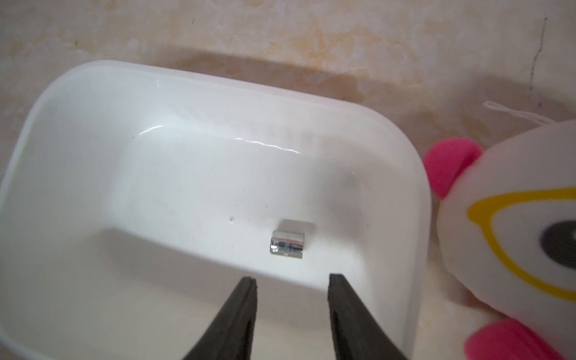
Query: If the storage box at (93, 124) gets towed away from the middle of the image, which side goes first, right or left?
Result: left
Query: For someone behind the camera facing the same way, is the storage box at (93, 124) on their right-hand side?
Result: no
